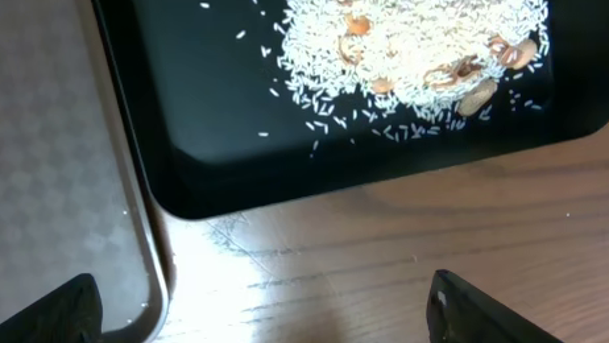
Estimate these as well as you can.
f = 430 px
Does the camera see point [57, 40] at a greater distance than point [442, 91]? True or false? false
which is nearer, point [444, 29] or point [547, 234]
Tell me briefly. Point [444, 29] and point [547, 234] differ in depth, and the closer of them is point [444, 29].
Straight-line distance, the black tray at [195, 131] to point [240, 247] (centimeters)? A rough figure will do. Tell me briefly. Going straight from the black tray at [195, 131] to point [240, 247] covers 9 centimetres.
